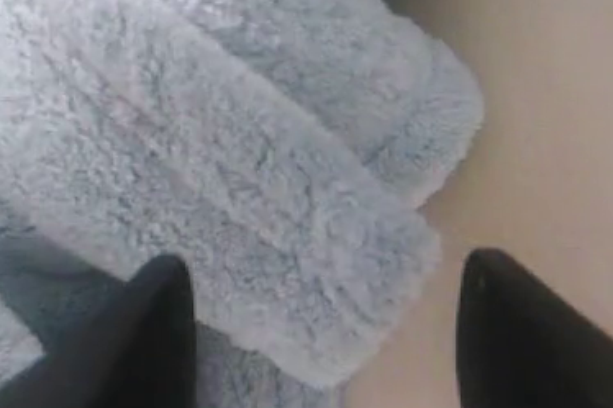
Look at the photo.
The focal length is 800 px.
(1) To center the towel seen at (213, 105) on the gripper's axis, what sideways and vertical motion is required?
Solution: left by 0.022 metres, then up by 0.025 metres
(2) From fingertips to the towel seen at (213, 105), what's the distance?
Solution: 0.050 metres
